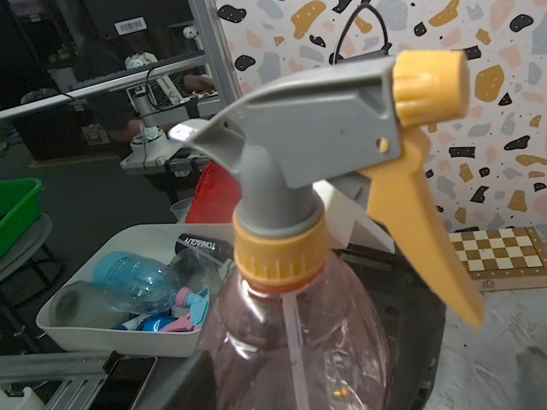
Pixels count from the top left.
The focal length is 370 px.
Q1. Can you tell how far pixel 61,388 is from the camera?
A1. 0.760 metres

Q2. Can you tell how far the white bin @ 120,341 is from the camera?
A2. 0.729 metres

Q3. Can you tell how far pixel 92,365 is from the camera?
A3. 0.750 metres

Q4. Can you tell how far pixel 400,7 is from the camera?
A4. 0.570 metres

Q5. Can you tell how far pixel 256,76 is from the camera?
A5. 0.704 metres

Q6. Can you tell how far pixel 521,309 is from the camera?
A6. 0.564 metres

